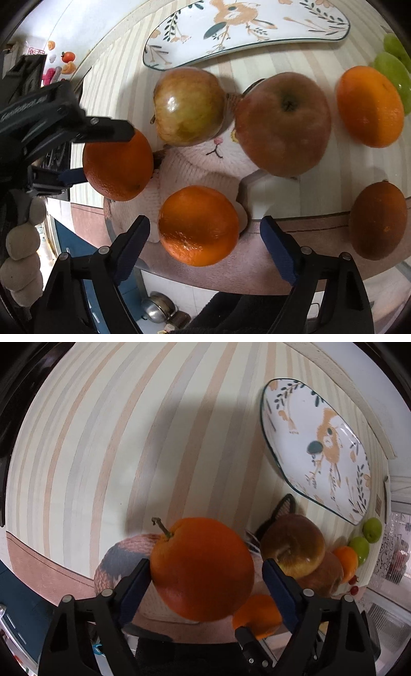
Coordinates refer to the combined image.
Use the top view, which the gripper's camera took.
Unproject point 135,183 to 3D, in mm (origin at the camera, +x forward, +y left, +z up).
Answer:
(136, 62, -8)

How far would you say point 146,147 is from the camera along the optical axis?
14.2 centimetres

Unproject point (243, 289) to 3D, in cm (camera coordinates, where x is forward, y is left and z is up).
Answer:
(11.7, -3.7, -10.8)

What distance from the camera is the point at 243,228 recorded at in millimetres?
121

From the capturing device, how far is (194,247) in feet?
0.307

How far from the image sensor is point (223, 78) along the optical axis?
13.7cm

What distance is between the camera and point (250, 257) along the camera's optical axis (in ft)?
0.386

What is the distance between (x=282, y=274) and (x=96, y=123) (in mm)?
140

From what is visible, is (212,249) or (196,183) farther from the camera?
(196,183)

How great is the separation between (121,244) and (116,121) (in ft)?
0.268

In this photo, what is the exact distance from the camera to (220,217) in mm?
95

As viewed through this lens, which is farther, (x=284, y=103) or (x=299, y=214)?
(x=299, y=214)

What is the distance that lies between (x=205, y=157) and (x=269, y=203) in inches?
2.63

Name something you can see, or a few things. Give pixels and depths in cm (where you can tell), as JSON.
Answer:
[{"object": "white painted plate", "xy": [246, 28]}, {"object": "pink cat-face mat", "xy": [205, 164], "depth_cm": 14.1}]

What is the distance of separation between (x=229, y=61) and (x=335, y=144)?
0.426 ft

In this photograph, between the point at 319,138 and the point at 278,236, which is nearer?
the point at 319,138

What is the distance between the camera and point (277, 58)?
112 millimetres

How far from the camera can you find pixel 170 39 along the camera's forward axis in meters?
0.165
